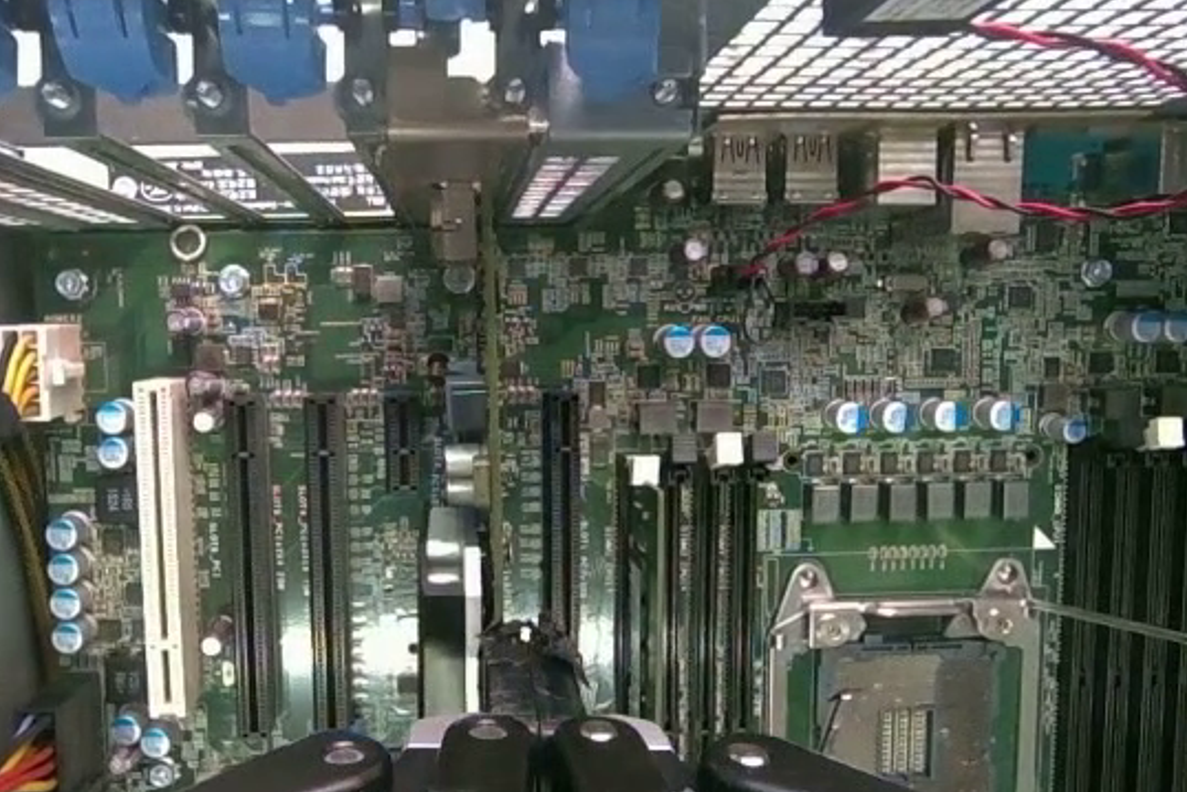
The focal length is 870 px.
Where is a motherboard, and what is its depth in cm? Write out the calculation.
Position in the image: (762, 477)
Opposite edges: (50, 469), (1067, 495)
Span in the image = √((1067 - 50)² + (495 - 469)²) = 1017 px
True span ≈ 27.4 cm
Depth = focal length × true span / span in the image = 870 × 27.4 / 1017 = 23.4 cm
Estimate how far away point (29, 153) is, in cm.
13.7
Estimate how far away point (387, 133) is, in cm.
11.7
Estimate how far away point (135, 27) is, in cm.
10.2
